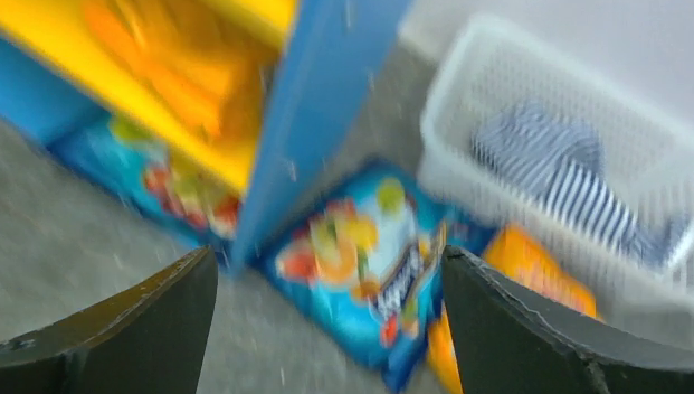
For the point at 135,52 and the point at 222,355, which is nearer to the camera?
the point at 135,52

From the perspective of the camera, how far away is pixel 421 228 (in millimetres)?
449

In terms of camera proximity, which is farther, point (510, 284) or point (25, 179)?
point (25, 179)

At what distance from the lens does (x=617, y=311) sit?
0.544m

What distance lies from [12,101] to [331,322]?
35.5 cm

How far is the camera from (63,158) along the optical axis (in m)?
0.394

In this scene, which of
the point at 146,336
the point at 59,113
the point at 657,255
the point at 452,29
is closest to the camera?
the point at 146,336

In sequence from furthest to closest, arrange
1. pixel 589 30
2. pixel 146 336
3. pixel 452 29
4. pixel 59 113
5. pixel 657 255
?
pixel 452 29 > pixel 589 30 > pixel 657 255 > pixel 59 113 > pixel 146 336

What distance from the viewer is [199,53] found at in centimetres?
28.8

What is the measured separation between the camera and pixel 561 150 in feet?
1.870

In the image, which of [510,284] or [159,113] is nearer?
[510,284]

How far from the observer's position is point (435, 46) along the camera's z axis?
705 mm

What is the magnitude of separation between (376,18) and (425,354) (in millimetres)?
263

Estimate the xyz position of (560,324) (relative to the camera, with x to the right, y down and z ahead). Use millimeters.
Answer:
(38, 23, 87)

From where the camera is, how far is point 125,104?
1.033 ft

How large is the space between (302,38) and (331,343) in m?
0.292

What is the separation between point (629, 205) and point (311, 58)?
588mm

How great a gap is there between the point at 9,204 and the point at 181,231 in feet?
0.486

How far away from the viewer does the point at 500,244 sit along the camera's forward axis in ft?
1.532

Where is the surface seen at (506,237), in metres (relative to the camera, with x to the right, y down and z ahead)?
(0.154, 0.040, 0.470)

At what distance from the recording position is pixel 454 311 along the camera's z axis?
13.4 cm

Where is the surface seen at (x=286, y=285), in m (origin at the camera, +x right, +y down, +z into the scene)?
(-0.052, 0.076, 0.413)

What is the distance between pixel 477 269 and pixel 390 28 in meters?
0.215
